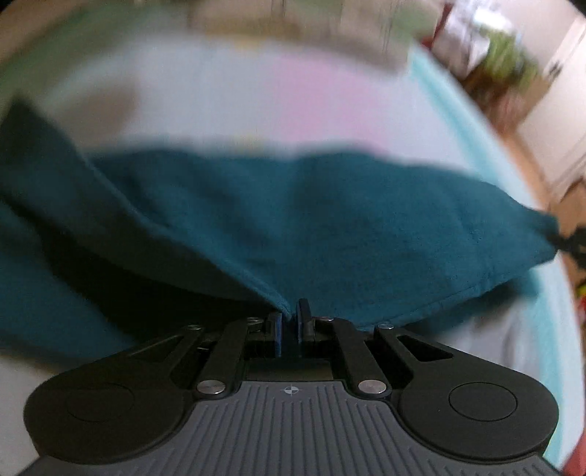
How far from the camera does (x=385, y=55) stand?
0.526 m

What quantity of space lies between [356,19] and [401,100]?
0.240 metres

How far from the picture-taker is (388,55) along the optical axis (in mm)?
525

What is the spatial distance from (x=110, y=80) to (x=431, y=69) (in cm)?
93.8

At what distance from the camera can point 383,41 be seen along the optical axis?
49.5cm

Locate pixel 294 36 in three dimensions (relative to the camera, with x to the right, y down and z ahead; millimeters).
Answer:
(7, -515, 512)

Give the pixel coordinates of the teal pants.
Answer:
(330, 220)

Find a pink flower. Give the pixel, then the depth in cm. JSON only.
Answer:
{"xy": [322, 92], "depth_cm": 39.8}

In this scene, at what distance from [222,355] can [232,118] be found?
1.025 feet

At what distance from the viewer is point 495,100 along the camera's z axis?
3.992 feet

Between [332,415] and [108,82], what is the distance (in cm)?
50.0

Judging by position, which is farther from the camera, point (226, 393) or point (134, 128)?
point (134, 128)

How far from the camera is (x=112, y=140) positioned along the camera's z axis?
252 mm

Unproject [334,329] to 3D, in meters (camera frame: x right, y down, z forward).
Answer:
(0.016, 0.029, 0.097)

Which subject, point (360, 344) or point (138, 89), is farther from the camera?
point (138, 89)

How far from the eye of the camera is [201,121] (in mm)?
297

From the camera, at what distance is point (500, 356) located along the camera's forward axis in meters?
0.237

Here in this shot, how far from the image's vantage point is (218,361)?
7.4 cm
